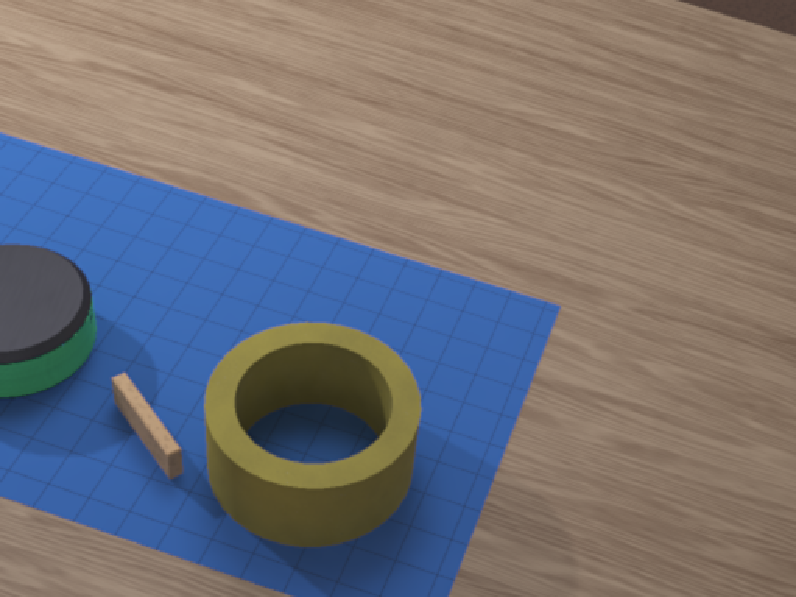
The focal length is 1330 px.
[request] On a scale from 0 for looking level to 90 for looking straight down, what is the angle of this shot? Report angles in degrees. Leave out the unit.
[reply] 46
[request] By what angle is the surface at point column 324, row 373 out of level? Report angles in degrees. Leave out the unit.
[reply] 90
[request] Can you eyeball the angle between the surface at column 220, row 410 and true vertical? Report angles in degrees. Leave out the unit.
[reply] 90
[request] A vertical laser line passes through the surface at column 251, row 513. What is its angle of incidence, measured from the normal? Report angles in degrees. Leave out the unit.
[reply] 90
